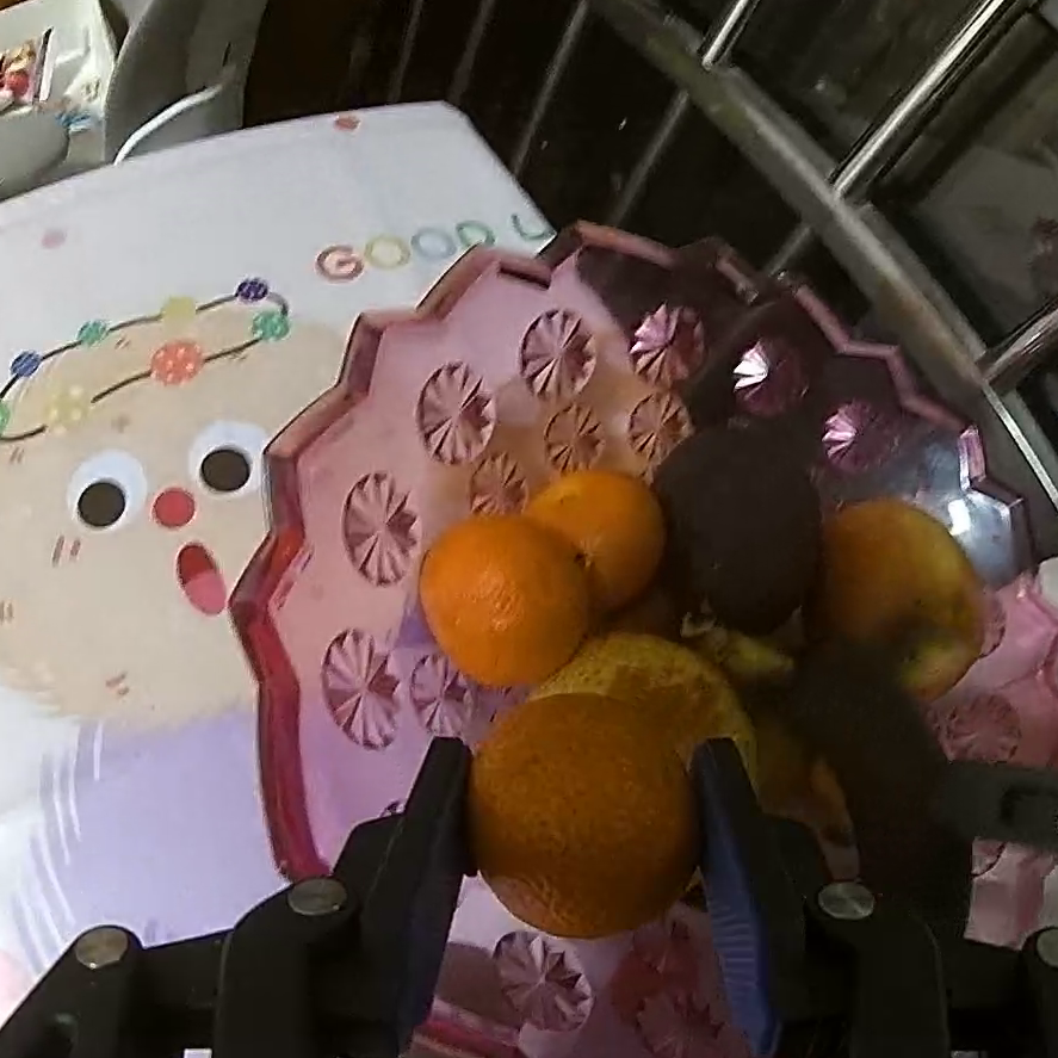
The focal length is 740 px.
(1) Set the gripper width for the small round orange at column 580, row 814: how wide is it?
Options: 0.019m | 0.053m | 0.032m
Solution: 0.032m
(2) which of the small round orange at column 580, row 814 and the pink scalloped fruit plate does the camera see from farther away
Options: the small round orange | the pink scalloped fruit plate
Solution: the pink scalloped fruit plate
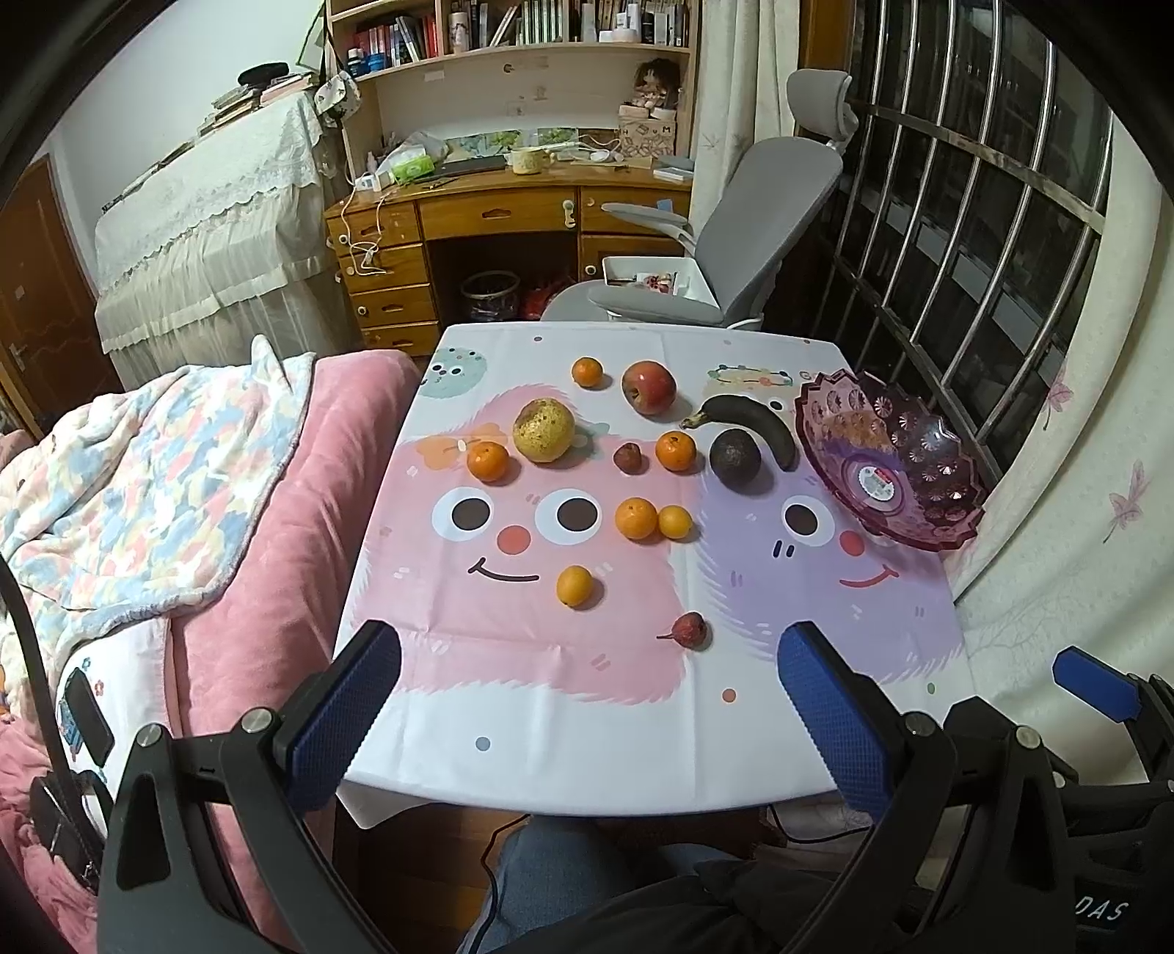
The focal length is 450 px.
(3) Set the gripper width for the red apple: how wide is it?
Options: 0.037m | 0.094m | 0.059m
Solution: 0.059m
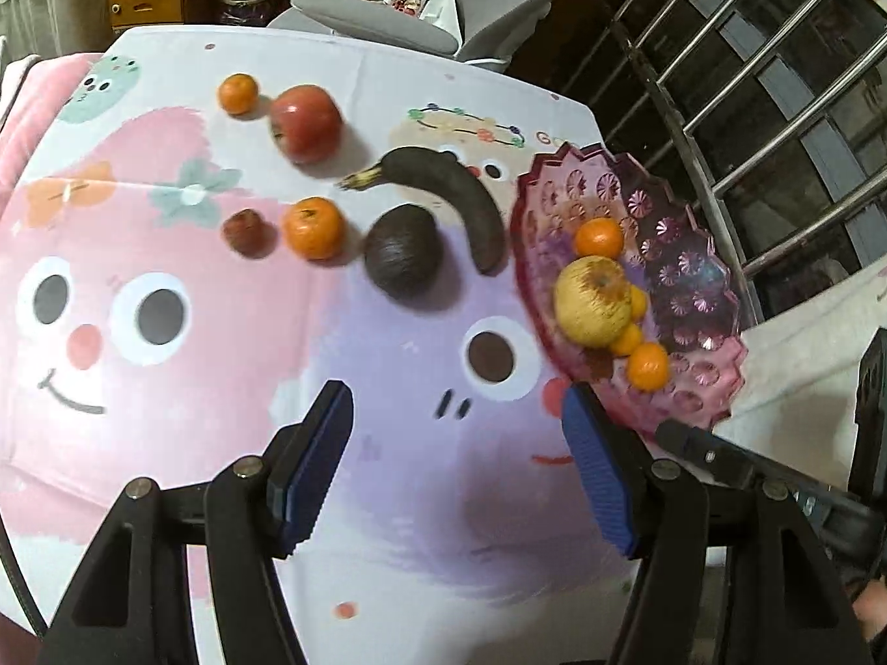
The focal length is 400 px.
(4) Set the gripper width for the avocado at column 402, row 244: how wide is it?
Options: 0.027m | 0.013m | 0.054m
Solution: 0.054m
